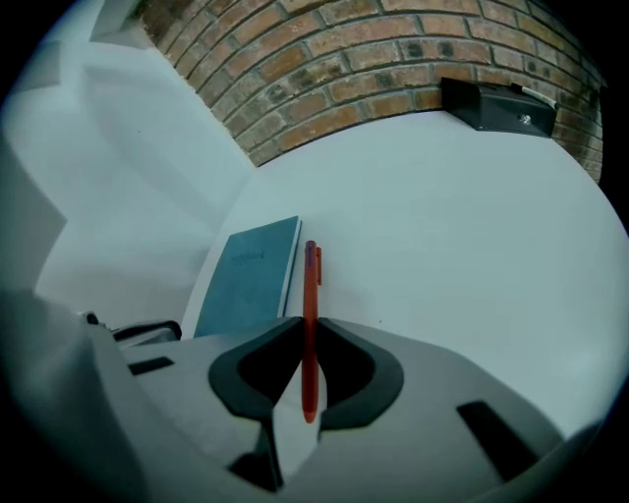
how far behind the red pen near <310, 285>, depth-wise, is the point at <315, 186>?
Something like 0.097 metres.
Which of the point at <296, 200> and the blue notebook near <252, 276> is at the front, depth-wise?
Closer: the blue notebook near <252, 276>
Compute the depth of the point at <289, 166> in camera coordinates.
Close to 0.315 metres.
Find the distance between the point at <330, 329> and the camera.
0.089 metres or so.
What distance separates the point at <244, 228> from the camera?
Estimated at 0.256 metres.
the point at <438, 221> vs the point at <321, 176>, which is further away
That would be the point at <321, 176>.
